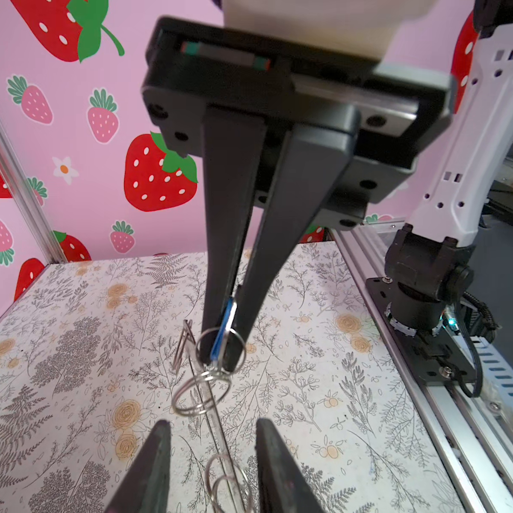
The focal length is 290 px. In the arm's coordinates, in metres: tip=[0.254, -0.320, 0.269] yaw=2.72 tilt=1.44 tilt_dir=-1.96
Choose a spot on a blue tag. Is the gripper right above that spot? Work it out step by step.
Blue tag: pixel (224, 326)
Where the gripper would land: below the picture
Offset right in the picture ≈ 0.008 m
Offset up in the picture ≈ 0.021 m
Picture right, in the arm's axes = (cos(yaw), sin(yaw)) = (cos(2.72), sin(2.72)) = (-0.912, 0.409)
Picture up, in the arm's axes = (-sin(yaw), cos(yaw)) = (-0.409, -0.912)
Move = offset right × picture right + offset up × picture up = 0.008 × (-0.912, 0.409) + 0.021 × (-0.409, -0.912) = (-0.016, -0.016) m
Target = tip + move = (0.254, -0.320) + (-0.016, -0.016) = (0.238, -0.336) m
Distance to move = √((-0.016)² + (-0.016)²) = 0.023 m
Lined up (within 0.02 m)? 0.023 ≥ 0.02, so no
